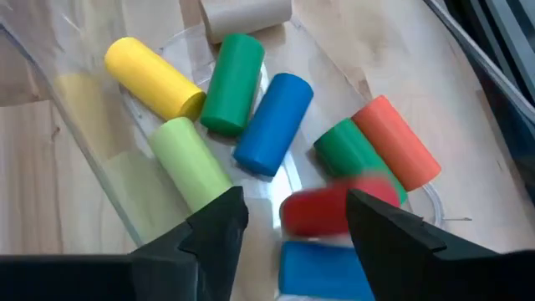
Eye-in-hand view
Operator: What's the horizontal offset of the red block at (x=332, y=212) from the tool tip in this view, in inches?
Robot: 0.8 in right.
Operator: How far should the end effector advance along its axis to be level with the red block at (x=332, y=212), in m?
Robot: About 0.022 m.
